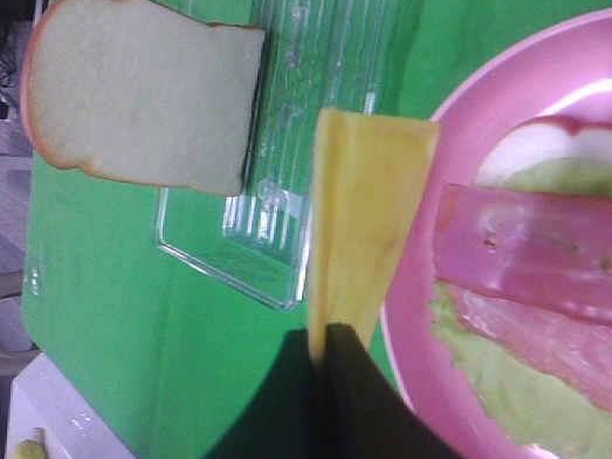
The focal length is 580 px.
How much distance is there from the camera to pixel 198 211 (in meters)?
0.420

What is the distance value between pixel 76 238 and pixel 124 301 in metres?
0.105

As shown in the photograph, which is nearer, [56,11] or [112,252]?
[56,11]

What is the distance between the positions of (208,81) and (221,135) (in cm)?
3.3

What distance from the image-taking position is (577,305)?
0.687 feet

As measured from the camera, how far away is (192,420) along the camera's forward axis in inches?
16.97

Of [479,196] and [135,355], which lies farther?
[135,355]

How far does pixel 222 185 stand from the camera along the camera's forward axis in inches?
14.55

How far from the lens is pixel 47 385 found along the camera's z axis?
1216mm

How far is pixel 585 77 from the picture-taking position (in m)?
0.224

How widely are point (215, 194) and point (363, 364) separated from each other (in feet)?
1.039

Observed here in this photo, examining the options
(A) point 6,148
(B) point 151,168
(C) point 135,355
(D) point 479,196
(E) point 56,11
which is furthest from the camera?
(A) point 6,148

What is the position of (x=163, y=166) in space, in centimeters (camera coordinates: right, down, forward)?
(-8.4, -3.7, 34.2)

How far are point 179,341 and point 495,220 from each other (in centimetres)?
28.3

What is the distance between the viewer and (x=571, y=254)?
0.692 feet

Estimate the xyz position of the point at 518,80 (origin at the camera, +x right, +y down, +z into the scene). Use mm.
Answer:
(85, -60, 234)

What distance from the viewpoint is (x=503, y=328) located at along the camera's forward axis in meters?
0.232

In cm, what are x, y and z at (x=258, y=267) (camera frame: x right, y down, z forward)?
(-2.9, 2.3, 35.2)

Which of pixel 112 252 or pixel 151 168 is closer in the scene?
pixel 151 168

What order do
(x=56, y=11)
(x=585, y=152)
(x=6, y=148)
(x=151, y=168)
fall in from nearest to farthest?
(x=585, y=152), (x=56, y=11), (x=151, y=168), (x=6, y=148)

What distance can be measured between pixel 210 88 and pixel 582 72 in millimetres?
206

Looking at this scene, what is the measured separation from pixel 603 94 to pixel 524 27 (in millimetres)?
50

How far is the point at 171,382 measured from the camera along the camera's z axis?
1.476ft
